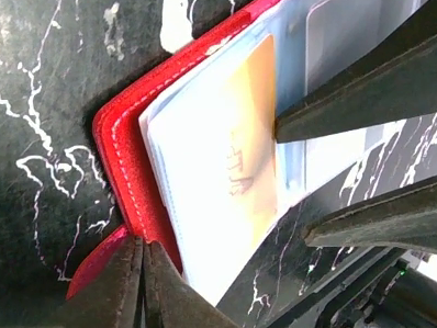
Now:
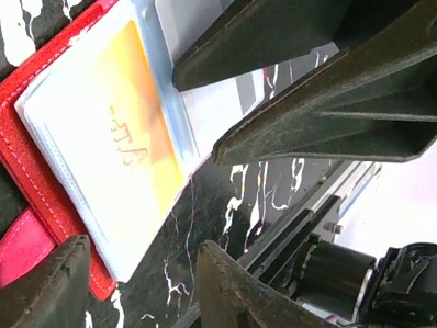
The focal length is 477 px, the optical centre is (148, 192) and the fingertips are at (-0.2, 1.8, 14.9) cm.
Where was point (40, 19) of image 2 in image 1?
[203, 0]
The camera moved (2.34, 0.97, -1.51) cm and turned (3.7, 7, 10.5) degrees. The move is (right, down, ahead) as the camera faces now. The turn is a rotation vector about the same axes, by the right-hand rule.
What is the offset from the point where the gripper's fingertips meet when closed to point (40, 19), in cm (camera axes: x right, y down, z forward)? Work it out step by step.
Same point in image 1: (203, 0)
Lens distortion: small
With the camera's turn undone = (203, 0) rotated by (-3.7, -7, -10.5) degrees = (112, 34)
Shift in x = 112 - 40 = 72 px
Pixels from centre = 112 - 148 = -36 px
Depth = (focal length * move right - pixels from centre * move ahead) / shift = (477 * 2.34 - (-36) * (-1.51)) / 72 = (1116.18 - 54.36) / 72 = 1061.82 / 72 = 14.7 cm
Right of the camera = (x - centre x) * depth / focal length = (40 - 148) * 14.7 / 477 = -3.3 cm
Down from the camera = (y - centre y) * depth / focal length = (19 - 192) * 14.7 / 477 = -5.3 cm
Offset = (right, down, depth) - fingertips = (-3.3, -5.3, 14.7) - (-0.2, 1.8, 14.9) = (-3.1, -7.1, -0.2) cm
Between the fingers? no
